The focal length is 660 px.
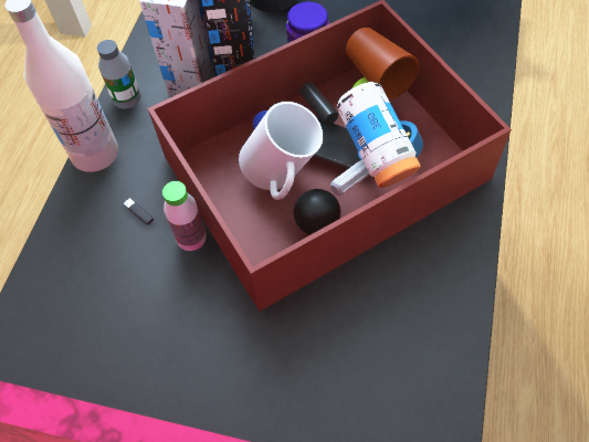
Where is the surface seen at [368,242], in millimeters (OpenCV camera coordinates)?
(103, 30, 910)

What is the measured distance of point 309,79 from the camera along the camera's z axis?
1.053 meters

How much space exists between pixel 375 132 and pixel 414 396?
0.337 meters

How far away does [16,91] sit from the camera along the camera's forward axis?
2.361 metres

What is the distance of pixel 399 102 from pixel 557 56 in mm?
1553

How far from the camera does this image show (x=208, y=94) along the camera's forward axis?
95.3 centimetres

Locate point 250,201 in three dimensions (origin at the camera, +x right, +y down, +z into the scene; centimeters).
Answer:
(-6.5, -2.9, 97.3)

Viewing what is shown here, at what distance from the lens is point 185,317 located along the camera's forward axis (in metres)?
0.889

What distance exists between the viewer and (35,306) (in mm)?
906

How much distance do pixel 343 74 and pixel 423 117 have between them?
156mm

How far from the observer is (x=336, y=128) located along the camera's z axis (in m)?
1.008

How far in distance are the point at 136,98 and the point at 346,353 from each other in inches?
21.21

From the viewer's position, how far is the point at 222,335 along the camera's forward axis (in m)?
0.875

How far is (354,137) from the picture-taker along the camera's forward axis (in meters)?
0.863

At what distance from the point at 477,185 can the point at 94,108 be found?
56.5cm

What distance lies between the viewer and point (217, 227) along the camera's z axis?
858 millimetres

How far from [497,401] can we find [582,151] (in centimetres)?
89.7

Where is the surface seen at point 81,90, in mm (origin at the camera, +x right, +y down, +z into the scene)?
(-287, -176, 882)
